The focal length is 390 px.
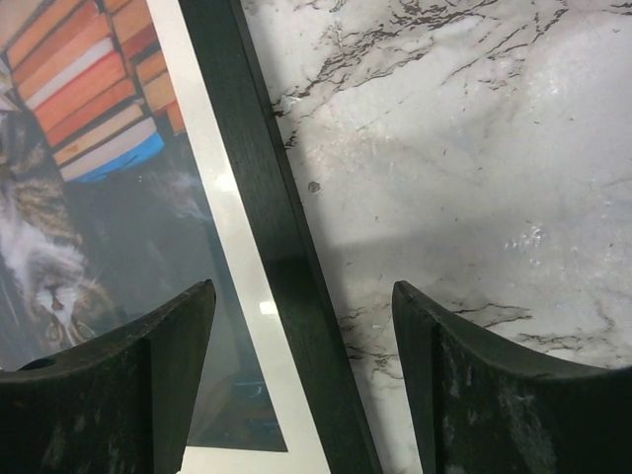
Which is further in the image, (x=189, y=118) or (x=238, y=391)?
(x=238, y=391)

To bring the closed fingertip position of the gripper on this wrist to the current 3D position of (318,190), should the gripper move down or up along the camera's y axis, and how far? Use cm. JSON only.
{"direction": "up", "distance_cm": 4.1}

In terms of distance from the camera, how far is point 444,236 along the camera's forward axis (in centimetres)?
15.5

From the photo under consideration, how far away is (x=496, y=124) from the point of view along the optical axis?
0.139m

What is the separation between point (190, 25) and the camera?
169mm

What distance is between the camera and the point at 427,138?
149mm

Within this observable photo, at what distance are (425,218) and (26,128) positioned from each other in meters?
0.240

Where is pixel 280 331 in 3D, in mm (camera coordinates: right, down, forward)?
(-19, 46, 196)

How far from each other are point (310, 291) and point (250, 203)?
1.89 inches

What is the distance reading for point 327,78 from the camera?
157mm

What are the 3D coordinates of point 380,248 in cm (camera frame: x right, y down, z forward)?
(2.6, 0.4, 16.6)

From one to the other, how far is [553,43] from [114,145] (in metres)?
0.206

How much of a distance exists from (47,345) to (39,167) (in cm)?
13.1

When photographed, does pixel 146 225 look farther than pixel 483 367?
Yes

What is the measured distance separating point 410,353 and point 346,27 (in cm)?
12.3

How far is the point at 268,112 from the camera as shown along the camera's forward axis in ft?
0.545

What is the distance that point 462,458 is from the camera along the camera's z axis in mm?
79

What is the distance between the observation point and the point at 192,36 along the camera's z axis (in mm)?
169

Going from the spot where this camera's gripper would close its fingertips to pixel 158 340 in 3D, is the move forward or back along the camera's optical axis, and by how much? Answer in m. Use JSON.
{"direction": "back", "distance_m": 0.052}

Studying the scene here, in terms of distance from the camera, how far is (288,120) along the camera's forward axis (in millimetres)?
168

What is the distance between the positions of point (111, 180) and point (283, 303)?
0.123 meters

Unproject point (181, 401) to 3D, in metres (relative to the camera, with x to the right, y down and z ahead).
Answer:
(-0.040, 0.047, 0.112)

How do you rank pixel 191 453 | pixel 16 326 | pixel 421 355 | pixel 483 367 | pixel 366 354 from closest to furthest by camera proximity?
pixel 483 367 → pixel 421 355 → pixel 366 354 → pixel 191 453 → pixel 16 326

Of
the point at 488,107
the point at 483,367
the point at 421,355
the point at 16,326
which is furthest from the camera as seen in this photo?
the point at 16,326

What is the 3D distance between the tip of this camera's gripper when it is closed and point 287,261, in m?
0.029

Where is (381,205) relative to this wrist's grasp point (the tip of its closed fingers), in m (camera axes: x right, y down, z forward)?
(0.032, -0.034, 0.012)

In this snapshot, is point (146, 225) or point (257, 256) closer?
point (257, 256)
